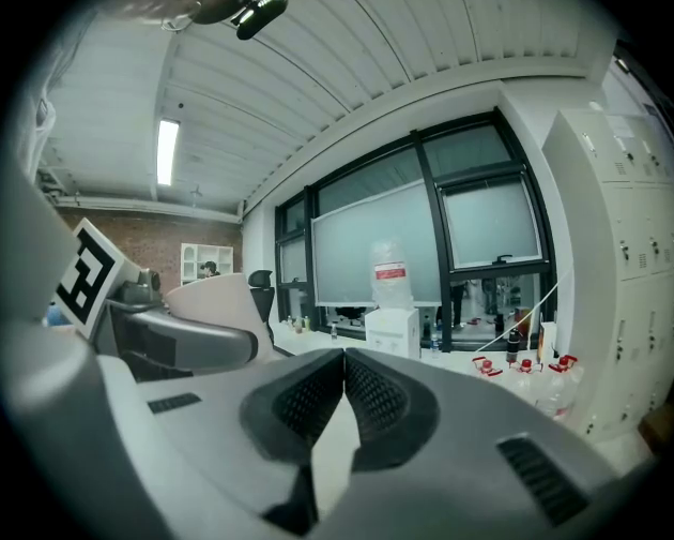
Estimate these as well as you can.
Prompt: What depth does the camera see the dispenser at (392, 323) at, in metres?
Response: It's about 0.92 meters away.

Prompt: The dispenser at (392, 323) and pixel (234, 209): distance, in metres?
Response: ~3.85 meters

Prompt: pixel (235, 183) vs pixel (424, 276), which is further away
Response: Pixel (235, 183) is more distant.

